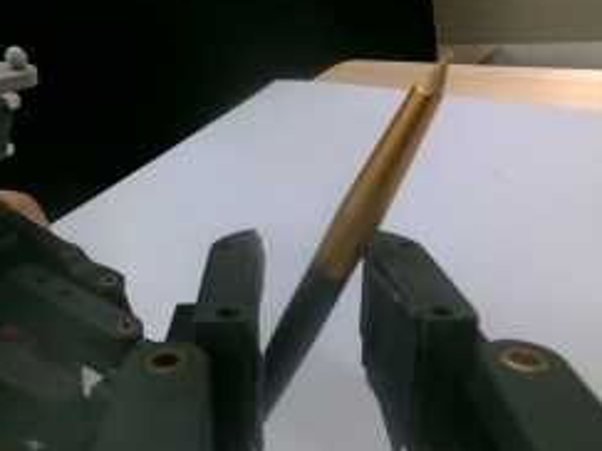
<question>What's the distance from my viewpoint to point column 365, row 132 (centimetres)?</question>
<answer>Roughly 44.6 centimetres</answer>
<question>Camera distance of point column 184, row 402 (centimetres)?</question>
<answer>Roughly 5.9 centimetres</answer>
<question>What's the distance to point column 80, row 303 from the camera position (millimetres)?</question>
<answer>Roughly 152 millimetres</answer>
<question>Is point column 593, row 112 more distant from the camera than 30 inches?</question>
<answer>No</answer>
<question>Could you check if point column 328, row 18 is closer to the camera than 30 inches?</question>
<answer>No</answer>
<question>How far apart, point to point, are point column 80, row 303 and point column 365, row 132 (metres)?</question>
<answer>Roughly 0.331 metres</answer>
